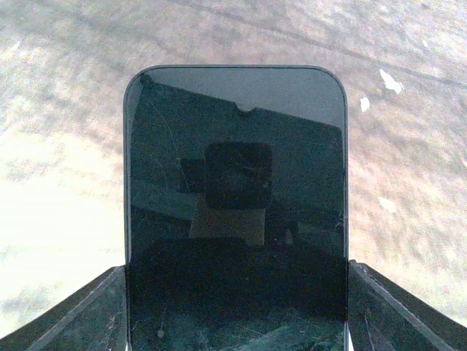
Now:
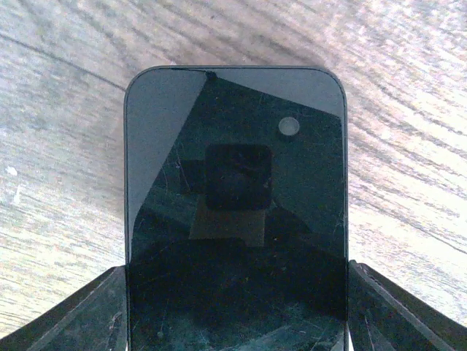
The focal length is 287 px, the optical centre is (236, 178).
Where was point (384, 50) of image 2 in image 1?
out of view
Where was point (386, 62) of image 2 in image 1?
out of view
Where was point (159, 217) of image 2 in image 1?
moved
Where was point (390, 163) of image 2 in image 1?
out of view
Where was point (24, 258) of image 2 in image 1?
out of view
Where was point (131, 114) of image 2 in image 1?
moved
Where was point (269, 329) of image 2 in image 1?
moved
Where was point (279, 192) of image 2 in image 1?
moved
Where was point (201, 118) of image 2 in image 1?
moved
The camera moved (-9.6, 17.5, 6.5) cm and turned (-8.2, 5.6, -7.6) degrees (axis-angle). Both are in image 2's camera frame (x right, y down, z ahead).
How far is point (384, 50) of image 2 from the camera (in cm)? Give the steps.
In image 1: out of view, so can't triangulate
Estimated depth ≈ 12.8 cm
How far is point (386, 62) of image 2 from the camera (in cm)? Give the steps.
In image 1: out of view, so can't triangulate
Estimated depth ≈ 12.9 cm
